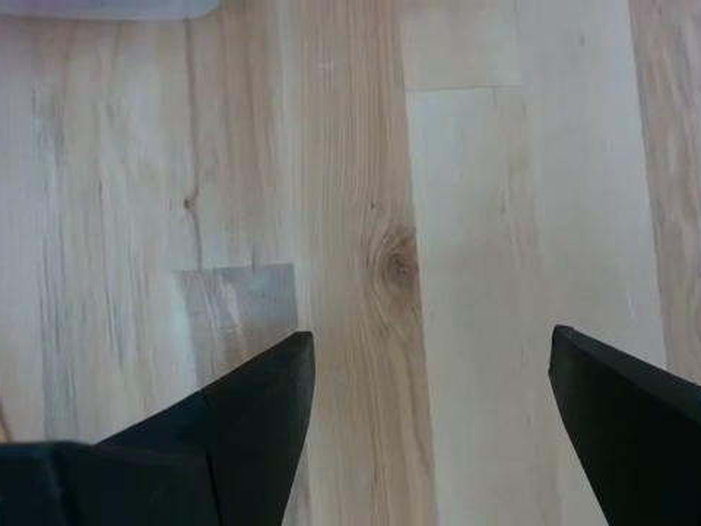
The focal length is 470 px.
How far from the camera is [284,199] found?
171 millimetres

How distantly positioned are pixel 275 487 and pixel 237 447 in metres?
0.019

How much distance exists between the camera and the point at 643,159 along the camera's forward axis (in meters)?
0.168

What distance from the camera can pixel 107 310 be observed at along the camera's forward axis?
0.556 ft

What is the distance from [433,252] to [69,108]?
13.9cm

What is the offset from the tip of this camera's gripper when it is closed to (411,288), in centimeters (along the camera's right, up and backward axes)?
(0.3, 1.1, -5.9)

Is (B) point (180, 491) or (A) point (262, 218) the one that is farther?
(A) point (262, 218)

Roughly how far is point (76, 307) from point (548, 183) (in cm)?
17.3

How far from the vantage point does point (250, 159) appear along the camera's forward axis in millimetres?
172

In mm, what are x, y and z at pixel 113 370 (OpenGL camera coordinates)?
(-81, -37, -168)

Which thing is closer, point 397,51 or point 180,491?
point 180,491

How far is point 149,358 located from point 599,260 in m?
0.163

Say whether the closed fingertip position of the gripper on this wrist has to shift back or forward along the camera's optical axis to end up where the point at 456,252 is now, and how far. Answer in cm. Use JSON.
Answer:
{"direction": "forward", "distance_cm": 5.9}

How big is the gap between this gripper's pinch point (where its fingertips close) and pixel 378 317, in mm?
59

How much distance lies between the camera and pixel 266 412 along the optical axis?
7.7 centimetres

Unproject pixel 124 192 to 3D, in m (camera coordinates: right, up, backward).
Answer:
(-0.079, 0.025, -0.172)

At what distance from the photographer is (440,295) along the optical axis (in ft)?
0.547

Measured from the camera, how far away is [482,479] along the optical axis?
162mm

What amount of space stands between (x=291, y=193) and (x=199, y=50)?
0.062m

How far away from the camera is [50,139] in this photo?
0.571 feet

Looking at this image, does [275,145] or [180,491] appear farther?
[275,145]

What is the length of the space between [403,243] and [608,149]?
0.084 m

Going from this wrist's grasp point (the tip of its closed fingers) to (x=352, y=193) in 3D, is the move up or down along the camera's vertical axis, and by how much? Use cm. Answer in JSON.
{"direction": "up", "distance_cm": 4.5}

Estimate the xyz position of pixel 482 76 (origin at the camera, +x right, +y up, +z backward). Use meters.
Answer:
(0.049, 0.069, -0.172)

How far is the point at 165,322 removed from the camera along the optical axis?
168mm
